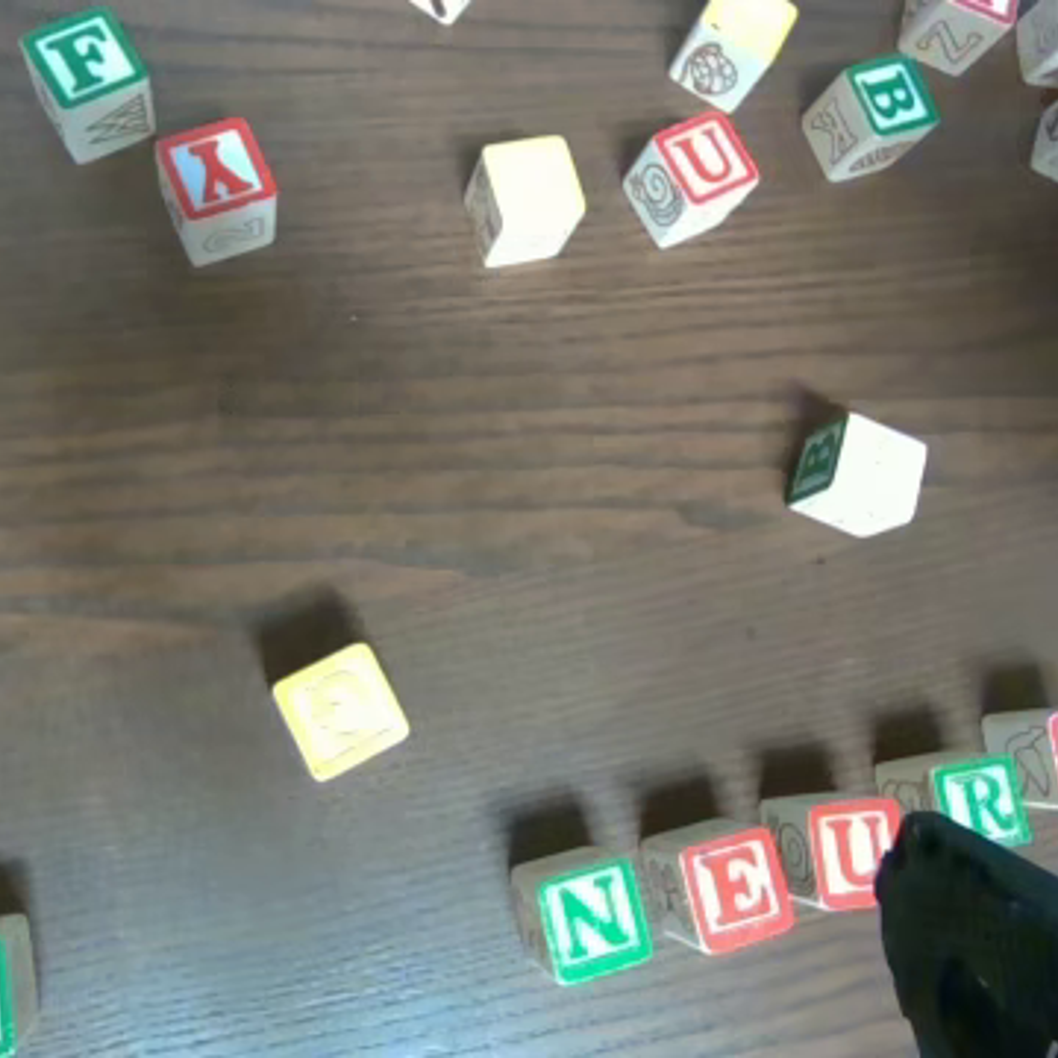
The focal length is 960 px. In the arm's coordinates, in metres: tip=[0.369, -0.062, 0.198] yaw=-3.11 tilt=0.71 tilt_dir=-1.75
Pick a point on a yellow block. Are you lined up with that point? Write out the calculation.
Yellow block: pixel (342, 715)
Spot straight below the gripper: (287, 796)
Error right in the picture ≈ 0.013 m
Error up in the picture ≈ 0.024 m
Picture right, in the arm's axes = (cos(yaw), sin(yaw)) = (cos(-3.11), sin(-3.11)) = (-1.000, -0.032)
Picture up, in the arm's axes = (-sin(yaw), cos(yaw)) = (0.032, -1.000)
Move = error right × picture right + error up × picture up = 0.013 × (-1.000, -0.032) + 0.024 × (0.032, -1.000) = (-0.012, -0.024) m
Goal = tip + move = (0.369, -0.062) + (-0.012, -0.024) = (0.357, -0.086) m
Length of the move = √((-0.012)² + (-0.024)²) = 0.027 m
Lined up (within 0.02 m)? 0.027 ≥ 0.02, so no
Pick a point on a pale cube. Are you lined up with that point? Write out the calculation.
Pale cube: pixel (865, 459)
Spot straight below the gripper: (287, 796)
Error right in the picture ≈ 0.183 m
Error up in the picture ≈ 0.108 m
Picture right, in the arm's axes = (cos(yaw), sin(yaw)) = (cos(-3.11), sin(-3.11)) = (-1.000, -0.032)
Picture up, in the arm's axes = (-sin(yaw), cos(yaw)) = (0.032, -1.000)
Move = error right × picture right + error up × picture up = 0.183 × (-1.000, -0.032) + 0.108 × (0.032, -1.000) = (-0.180, -0.114) m
Goal = tip + move = (0.369, -0.062) + (-0.180, -0.114) = (0.189, -0.176) m
Length of the move = √((-0.180)² + (-0.114)²) = 0.213 m
Lined up (within 0.02 m)? 0.213 ≥ 0.02, so no
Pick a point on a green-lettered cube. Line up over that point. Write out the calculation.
Green-lettered cube: pixel (89, 72)
Spot straight below the gripper: (287, 796)
Error right in the picture ≈ -0.073 m
Error up in the picture ≈ 0.219 m
Picture right, in the arm's axes = (cos(yaw), sin(yaw)) = (cos(-3.11), sin(-3.11)) = (-1.000, -0.032)
Picture up, in the arm's axes = (-sin(yaw), cos(yaw)) = (0.032, -1.000)
Move = error right × picture right + error up × picture up = -0.073 × (-1.000, -0.032) + 0.219 × (0.032, -1.000) = (0.080, -0.217) m
Goal = tip + move = (0.369, -0.062) + (0.080, -0.217) = (0.449, -0.279) m
Length of the move = √(0.080² + (-0.217)²) = 0.231 m
Lined up to begin with (within 0.02 m)? 0.231 ≥ 0.02, so no
